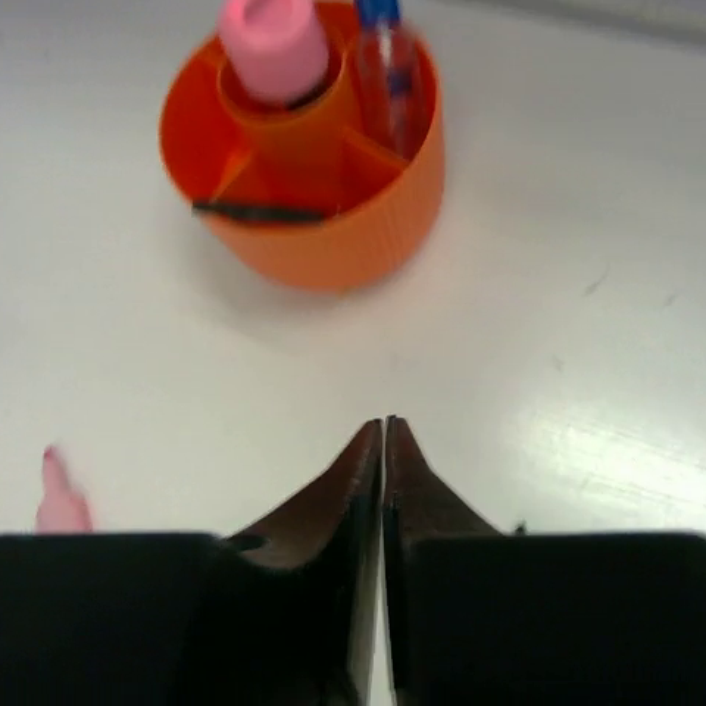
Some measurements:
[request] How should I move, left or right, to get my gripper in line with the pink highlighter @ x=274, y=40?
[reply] left
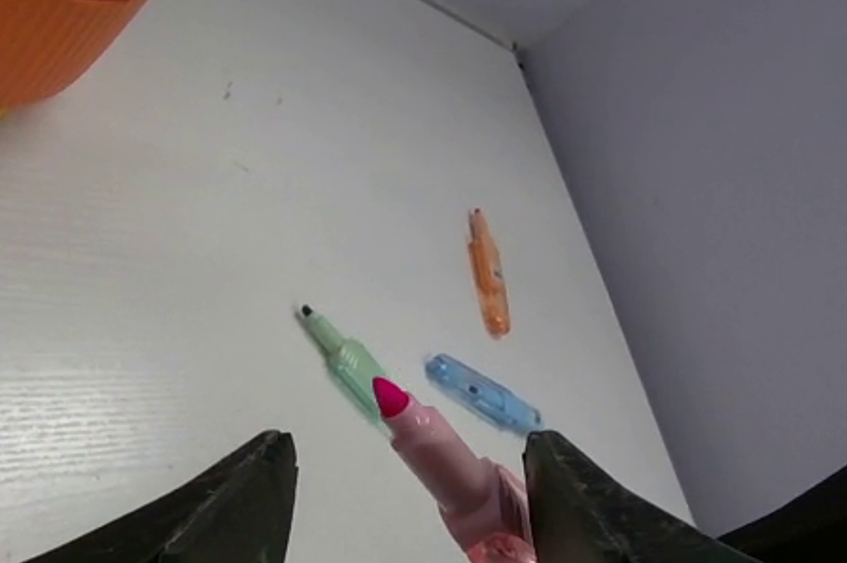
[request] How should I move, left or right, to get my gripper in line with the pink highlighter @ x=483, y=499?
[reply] right
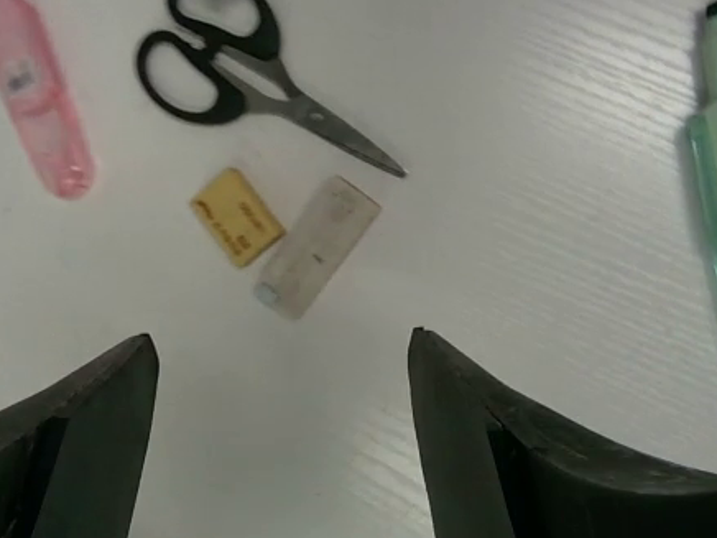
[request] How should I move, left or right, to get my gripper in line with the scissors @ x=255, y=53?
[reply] left
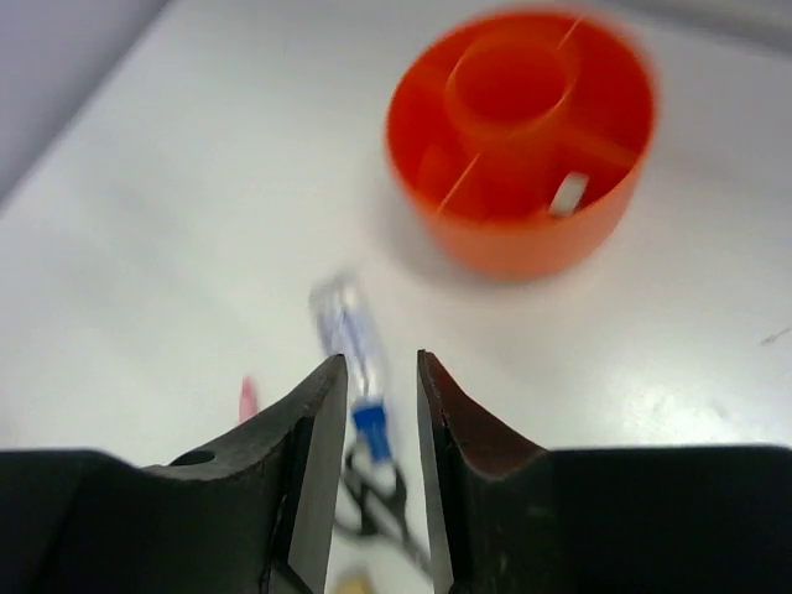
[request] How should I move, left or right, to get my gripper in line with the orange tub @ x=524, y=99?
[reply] right
